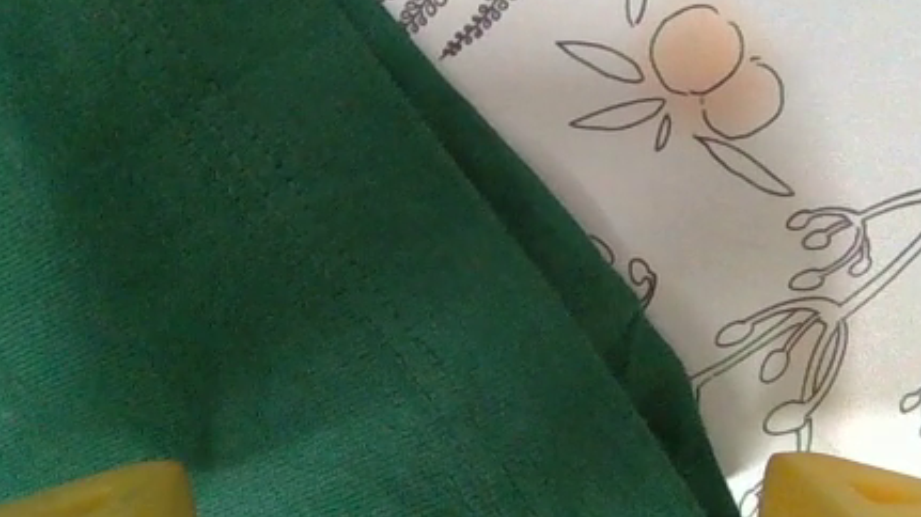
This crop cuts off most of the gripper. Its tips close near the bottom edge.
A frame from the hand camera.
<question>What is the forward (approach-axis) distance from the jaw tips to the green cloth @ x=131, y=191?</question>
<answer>1.5 centimeters ahead.</answer>
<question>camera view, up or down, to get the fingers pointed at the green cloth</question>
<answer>Up, in the image.</answer>
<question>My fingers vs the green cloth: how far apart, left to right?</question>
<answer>Roughly 3.9 centimeters to the left.</answer>
